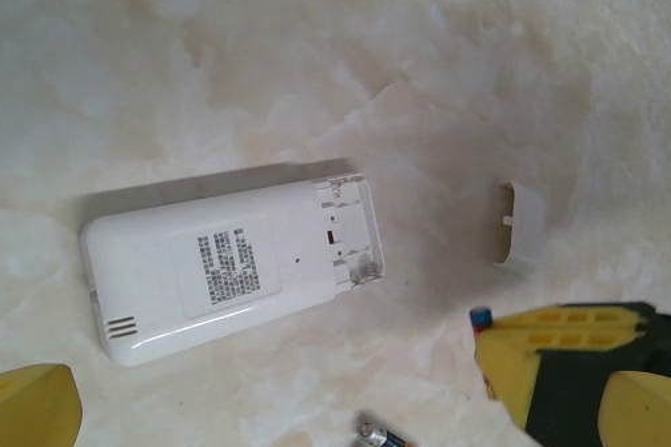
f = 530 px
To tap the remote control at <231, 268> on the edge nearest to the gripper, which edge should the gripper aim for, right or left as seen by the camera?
Right.
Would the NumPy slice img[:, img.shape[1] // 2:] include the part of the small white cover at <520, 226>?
Yes.
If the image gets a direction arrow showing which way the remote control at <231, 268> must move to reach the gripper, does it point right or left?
Right.
